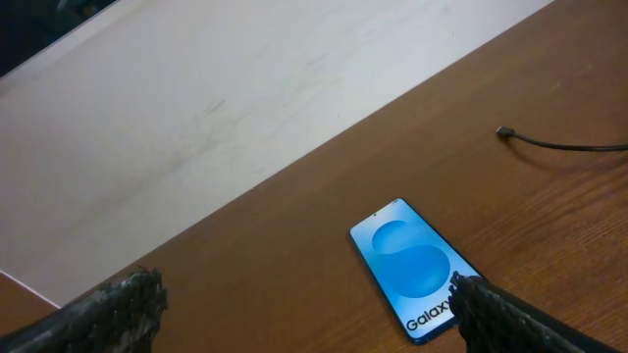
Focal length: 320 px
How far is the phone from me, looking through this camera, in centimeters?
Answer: Depth: 29.5 cm.
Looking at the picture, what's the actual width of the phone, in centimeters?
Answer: My estimate is 7.4 cm.
